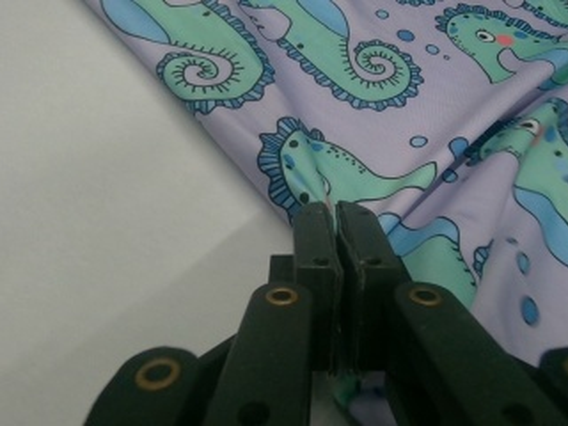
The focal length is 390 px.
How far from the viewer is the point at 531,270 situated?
9.9cm

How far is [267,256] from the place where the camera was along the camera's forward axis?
100mm

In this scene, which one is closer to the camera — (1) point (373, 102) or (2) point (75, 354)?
(2) point (75, 354)

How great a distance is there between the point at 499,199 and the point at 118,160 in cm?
11.9

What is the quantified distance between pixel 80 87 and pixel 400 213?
0.399ft

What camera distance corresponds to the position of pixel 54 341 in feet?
0.32

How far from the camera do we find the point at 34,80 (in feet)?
0.46

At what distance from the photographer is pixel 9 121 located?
0.430 feet

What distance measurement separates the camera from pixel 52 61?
0.481 feet

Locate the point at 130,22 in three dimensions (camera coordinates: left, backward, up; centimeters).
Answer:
(6.0, -15.1, 7.5)

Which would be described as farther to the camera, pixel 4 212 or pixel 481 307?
pixel 4 212

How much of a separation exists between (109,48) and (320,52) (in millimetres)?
82

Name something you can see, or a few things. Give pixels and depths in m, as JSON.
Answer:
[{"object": "suit", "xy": [465, 107], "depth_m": 0.142}]

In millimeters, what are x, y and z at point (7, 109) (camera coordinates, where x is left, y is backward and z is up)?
(95, -133, 36)

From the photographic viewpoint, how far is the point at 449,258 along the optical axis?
0.315 feet

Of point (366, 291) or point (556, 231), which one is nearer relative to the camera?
point (366, 291)

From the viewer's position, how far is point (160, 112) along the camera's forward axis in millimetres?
128

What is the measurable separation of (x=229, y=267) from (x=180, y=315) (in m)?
0.02
